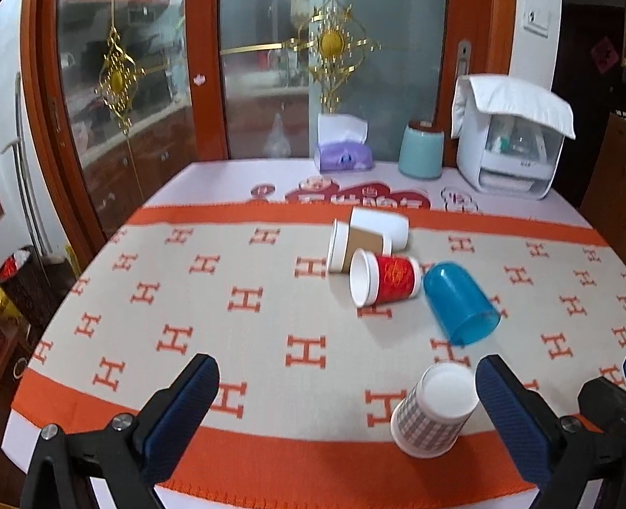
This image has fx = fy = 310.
From the lens, the surface at x=268, y=433 is about 264 mm away.
The depth of the surface at x=362, y=64 minus the depth of the surface at x=187, y=492 comes out to 479 mm.
As far as I can tell, the surface at x=244, y=319 is 385 mm from the camera.
From where the picture was taken, the surface at x=405, y=452 is about 240 mm away.
The actual distance between the surface at x=362, y=64 and the surface at x=244, y=319 is close to 694 mm.
Looking through the camera, the surface at x=561, y=422 is about 53 mm away.
The surface at x=491, y=194 appears at a camera distance of 667 mm.
Going straight from the surface at x=268, y=433 to the surface at x=405, y=452 covers 136 mm.
